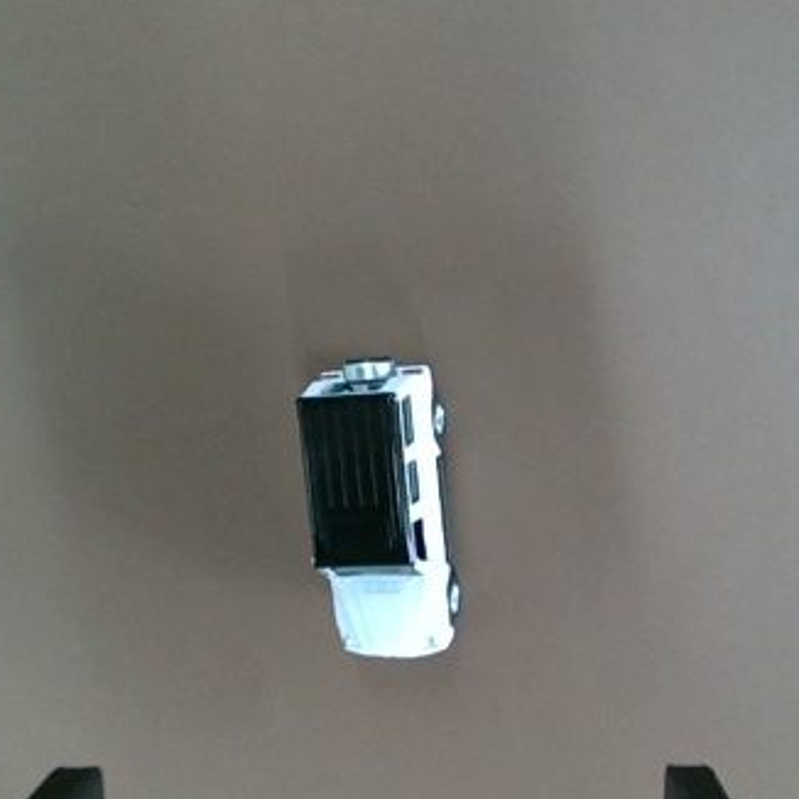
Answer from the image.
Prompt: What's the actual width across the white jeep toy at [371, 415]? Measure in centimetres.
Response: 5.7 cm wide.

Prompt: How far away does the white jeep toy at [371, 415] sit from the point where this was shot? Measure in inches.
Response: Maybe 14.5 in.

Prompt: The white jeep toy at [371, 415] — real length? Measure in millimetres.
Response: 127 mm end to end.

